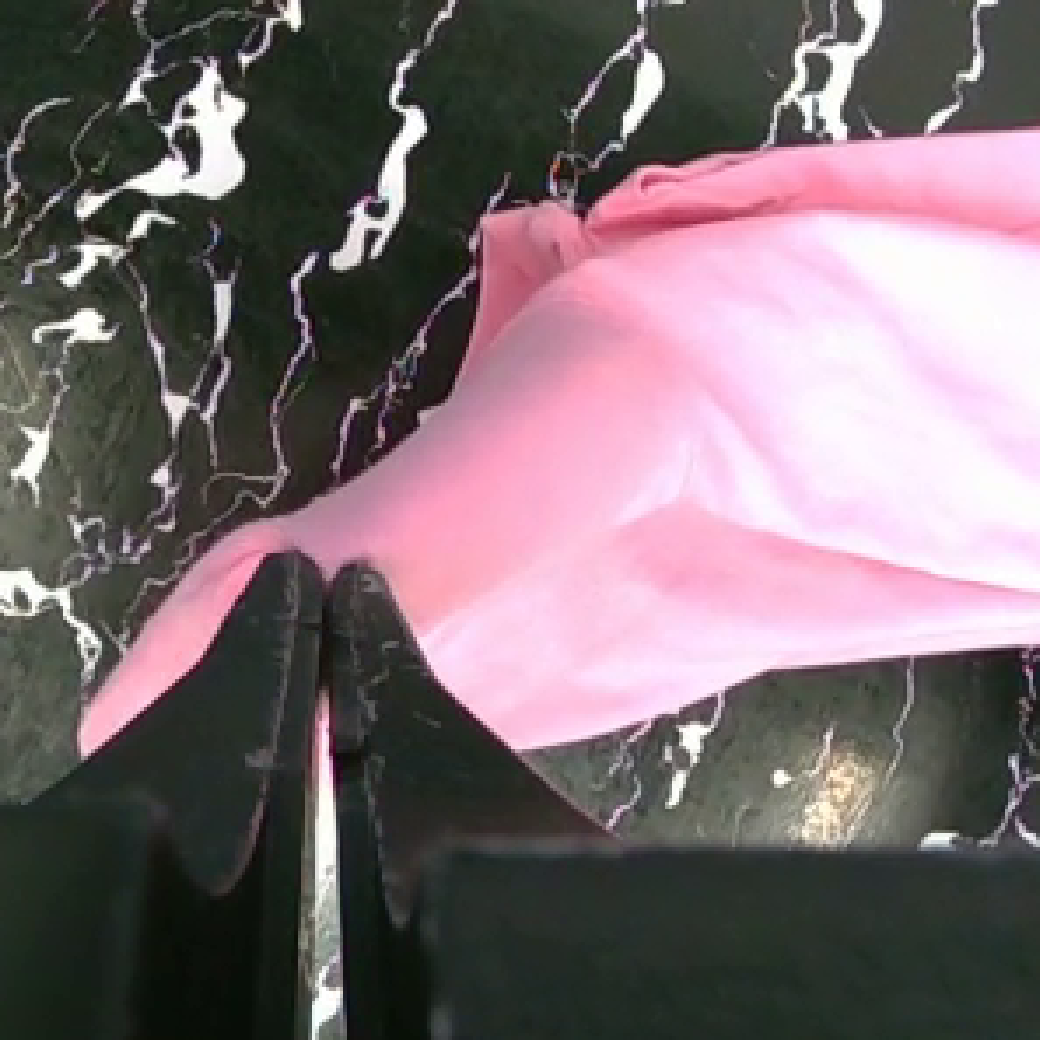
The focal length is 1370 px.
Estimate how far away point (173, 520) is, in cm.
39.0
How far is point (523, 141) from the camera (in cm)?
40.0
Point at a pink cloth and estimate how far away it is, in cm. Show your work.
Location: (828, 404)
Edges: (746, 155), (791, 665)
Size in pixels = sqrt((791 - 746)**2 + (665 - 155)**2) = 512 px
Physical size ~ 14.7 cm
Distance from the camera = focal length * physical size / size in pixels = 1370 * 14.7 / 512 = 39.3 cm
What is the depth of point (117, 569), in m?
0.389
